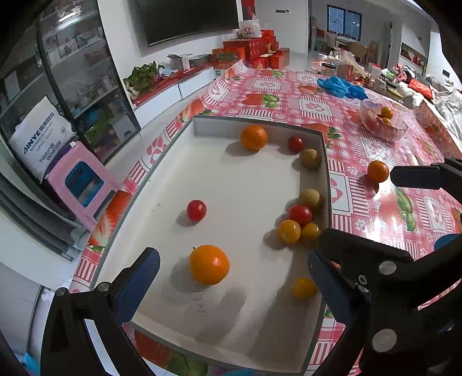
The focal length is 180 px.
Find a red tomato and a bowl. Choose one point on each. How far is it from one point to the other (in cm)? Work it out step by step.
Red tomato: pixel (196, 210), depth: about 18.3 cm
Bowl: pixel (374, 108), depth: about 29.1 cm
Gap in the image plane: about 44.8 cm
Depth gap = 29.1 - 18.3 = 10.8 cm
Total distance = sqrt(gap in the image plane^2 + depth gap^2) = sqrt(44.8^2 + 10.8^2) = 46.1 cm
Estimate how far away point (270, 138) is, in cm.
26.3
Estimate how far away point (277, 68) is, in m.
2.028
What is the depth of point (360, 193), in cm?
20.3
